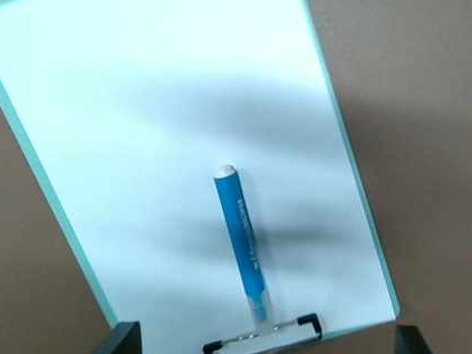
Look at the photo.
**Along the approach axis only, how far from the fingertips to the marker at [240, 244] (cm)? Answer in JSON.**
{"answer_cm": 15}

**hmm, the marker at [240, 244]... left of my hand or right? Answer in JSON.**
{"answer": "left"}

